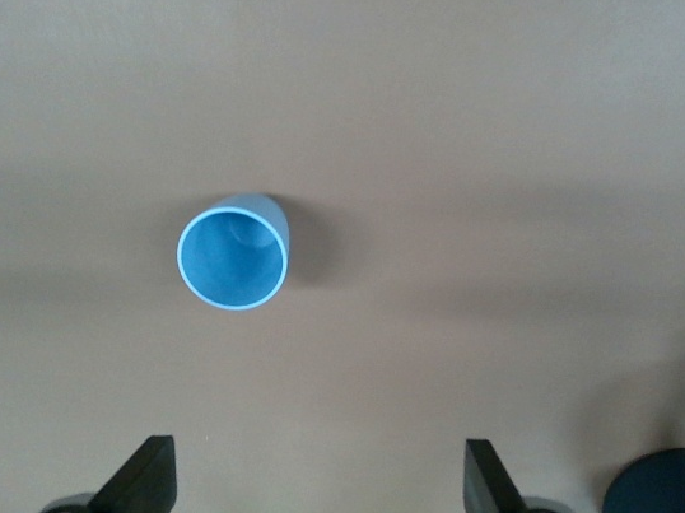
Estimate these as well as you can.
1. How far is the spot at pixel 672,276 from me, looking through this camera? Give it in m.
0.464
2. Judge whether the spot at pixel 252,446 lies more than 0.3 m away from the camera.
yes
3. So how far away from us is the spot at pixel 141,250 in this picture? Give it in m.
0.472
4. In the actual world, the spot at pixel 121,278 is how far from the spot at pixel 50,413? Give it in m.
0.192
